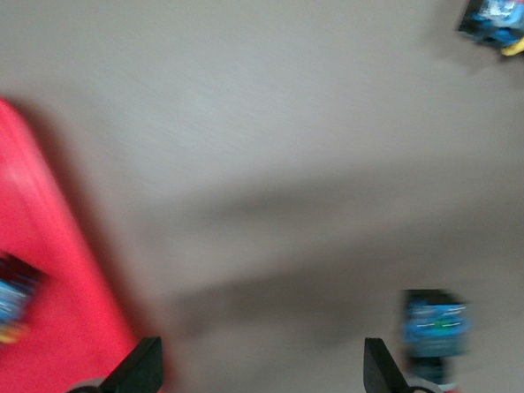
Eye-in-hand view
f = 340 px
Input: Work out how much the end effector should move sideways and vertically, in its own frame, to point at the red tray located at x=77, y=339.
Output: 13.2 cm to the left, 2.8 cm down
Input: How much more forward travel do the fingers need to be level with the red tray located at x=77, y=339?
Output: 6.5 cm
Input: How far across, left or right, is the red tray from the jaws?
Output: 13.2 cm to the left
